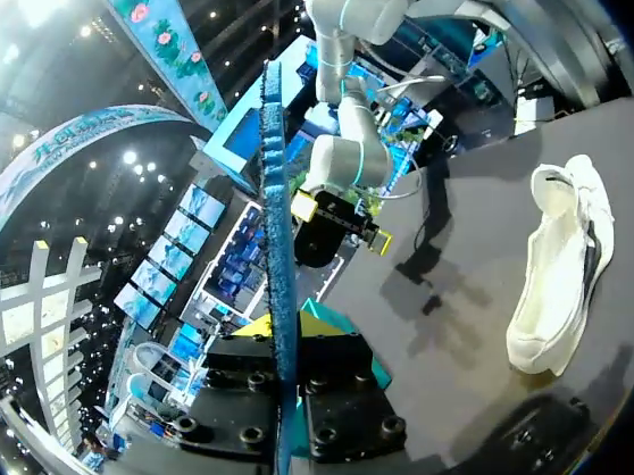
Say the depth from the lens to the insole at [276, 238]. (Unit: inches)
3 inches
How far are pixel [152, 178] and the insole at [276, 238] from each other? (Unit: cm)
643 centimetres
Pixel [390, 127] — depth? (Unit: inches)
96 inches
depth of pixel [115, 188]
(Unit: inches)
150 inches
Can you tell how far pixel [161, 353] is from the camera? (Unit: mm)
4472 millimetres
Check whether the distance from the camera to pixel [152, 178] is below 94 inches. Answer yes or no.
no
